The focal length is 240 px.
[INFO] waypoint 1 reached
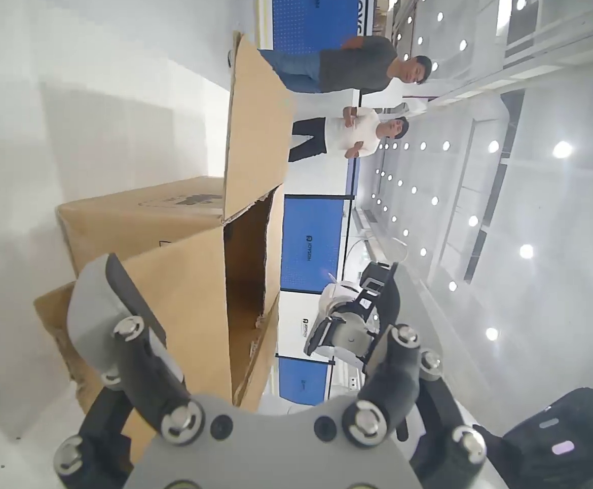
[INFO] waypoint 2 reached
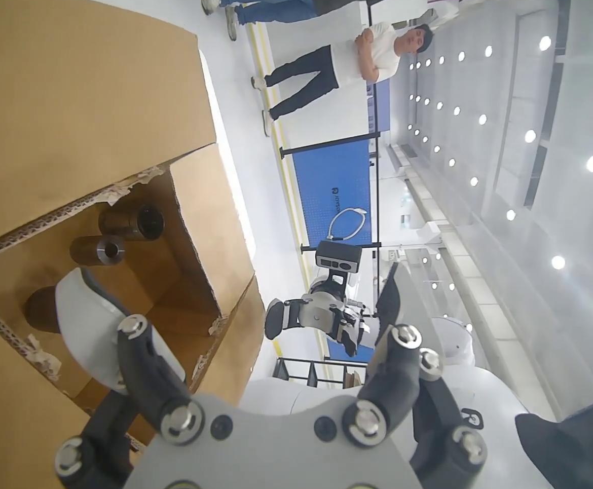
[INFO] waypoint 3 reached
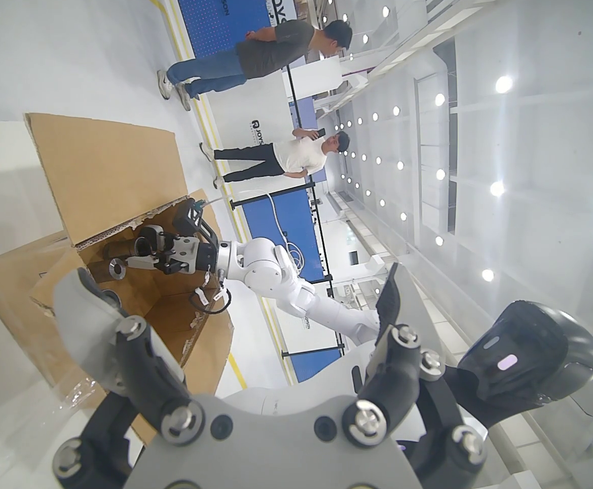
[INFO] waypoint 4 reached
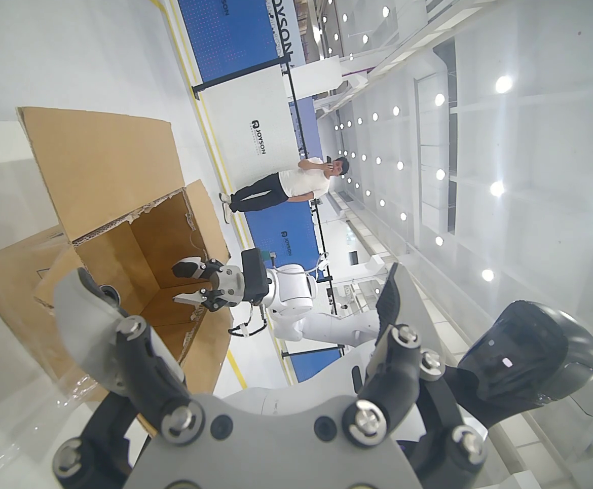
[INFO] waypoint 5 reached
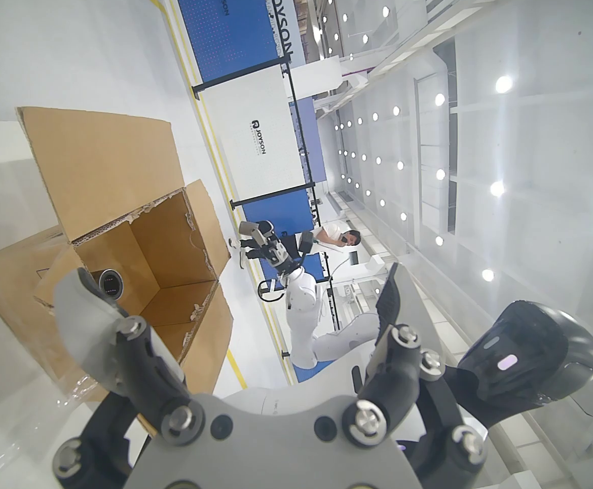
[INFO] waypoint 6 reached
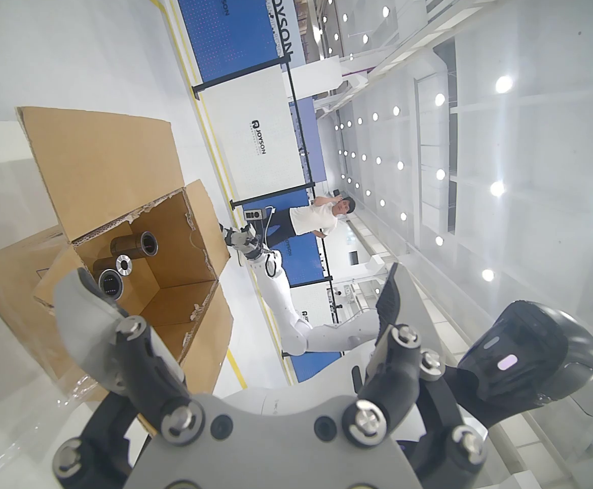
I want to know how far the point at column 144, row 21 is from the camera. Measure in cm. 193.5 centimetres
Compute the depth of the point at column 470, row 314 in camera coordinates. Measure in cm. 595.2 centimetres
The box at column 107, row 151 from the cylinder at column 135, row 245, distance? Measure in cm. 21.7 centimetres
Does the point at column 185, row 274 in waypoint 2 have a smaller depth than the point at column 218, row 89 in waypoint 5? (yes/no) yes
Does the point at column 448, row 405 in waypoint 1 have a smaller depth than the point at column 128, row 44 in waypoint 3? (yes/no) yes
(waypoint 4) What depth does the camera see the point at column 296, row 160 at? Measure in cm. 300.1 centimetres
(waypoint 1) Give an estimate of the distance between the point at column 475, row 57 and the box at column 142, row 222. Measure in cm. 567.6 centimetres
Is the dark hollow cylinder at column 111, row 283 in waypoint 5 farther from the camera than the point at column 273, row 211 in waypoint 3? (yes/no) no
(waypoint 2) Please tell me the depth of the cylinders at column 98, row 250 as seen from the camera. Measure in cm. 25.8 centimetres
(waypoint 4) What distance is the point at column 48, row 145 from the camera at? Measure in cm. 18.7 centimetres
